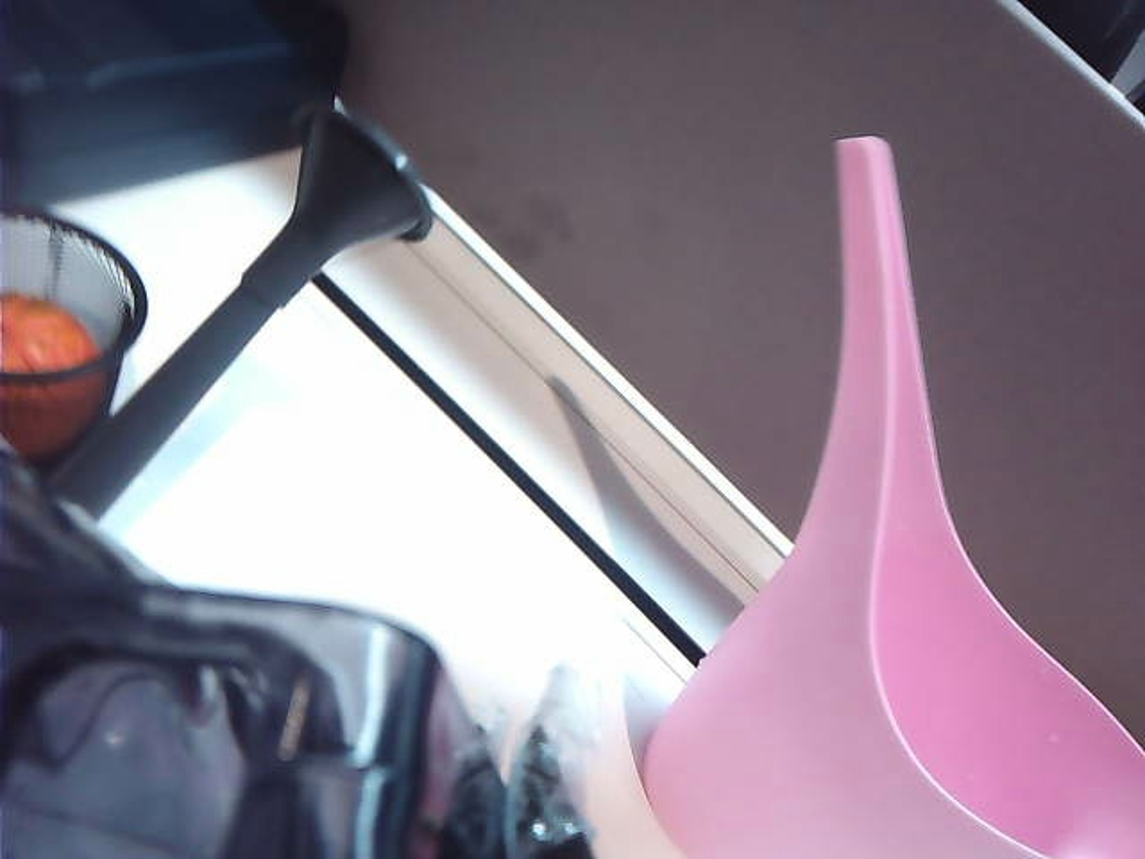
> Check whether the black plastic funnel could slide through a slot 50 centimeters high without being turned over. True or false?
true
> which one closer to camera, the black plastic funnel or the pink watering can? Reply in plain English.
Of the pink watering can and the black plastic funnel, the one nearer the lens is the black plastic funnel.
